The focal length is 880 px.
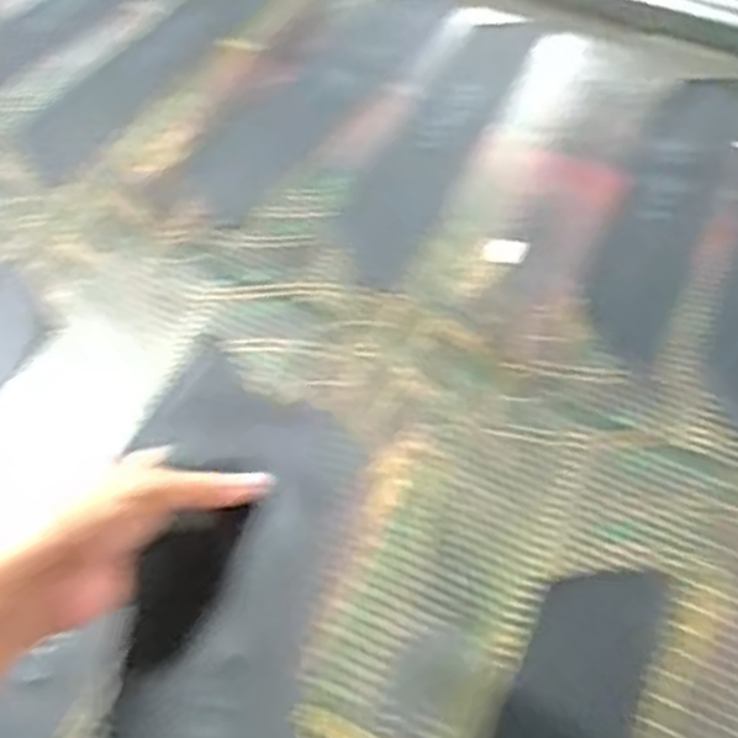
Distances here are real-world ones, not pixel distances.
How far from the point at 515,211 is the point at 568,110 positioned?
188 millimetres

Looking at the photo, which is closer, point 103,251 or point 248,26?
point 103,251

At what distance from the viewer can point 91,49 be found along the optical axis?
1.07 m

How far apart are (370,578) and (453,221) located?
40.0 cm

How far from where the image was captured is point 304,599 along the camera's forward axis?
48.0 cm

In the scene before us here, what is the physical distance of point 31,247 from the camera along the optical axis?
0.90 metres

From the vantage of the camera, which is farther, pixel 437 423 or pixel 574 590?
pixel 437 423

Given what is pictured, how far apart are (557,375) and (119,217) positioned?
0.49m

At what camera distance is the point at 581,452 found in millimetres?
793

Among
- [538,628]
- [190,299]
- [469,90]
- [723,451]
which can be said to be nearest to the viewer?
[538,628]

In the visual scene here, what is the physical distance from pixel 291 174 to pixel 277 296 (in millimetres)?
171

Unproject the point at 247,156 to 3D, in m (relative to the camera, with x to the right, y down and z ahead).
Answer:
(-0.138, -0.242, 0.986)

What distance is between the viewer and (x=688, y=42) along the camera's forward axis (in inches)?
43.97

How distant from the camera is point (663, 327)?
88.2cm

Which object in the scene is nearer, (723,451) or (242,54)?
(723,451)

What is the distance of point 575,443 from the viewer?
799 millimetres

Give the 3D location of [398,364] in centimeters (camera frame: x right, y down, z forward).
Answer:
(2.8, -0.5, 84.9)

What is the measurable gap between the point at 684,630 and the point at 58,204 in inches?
28.98

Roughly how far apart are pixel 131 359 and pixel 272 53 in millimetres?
485

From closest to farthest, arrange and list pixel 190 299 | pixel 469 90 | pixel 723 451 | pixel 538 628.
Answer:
pixel 538 628
pixel 723 451
pixel 190 299
pixel 469 90

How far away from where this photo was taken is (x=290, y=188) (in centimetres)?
96.5

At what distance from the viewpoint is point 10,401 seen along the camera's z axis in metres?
0.82

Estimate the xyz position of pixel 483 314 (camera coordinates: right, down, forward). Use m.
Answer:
(0.115, -0.055, 0.876)
